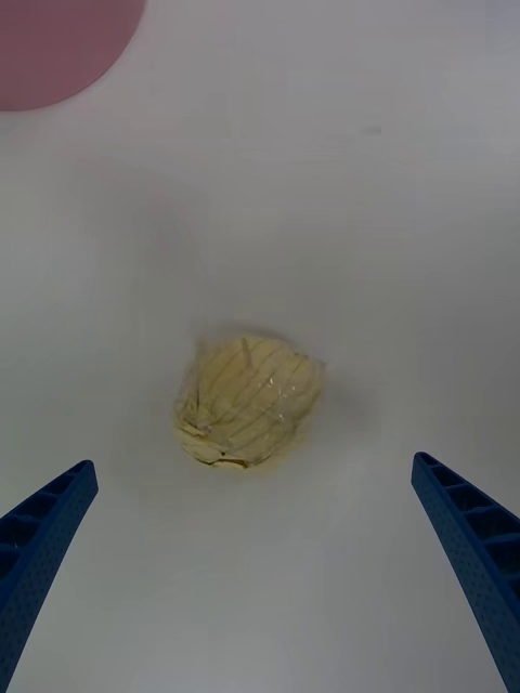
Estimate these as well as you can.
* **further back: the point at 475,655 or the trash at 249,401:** the point at 475,655
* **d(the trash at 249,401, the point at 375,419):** 3.5 in
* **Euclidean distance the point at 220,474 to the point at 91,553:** 3.4 in
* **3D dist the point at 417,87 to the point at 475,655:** 12.1 in
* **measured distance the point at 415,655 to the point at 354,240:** 8.9 in
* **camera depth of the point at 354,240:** 9.0 in
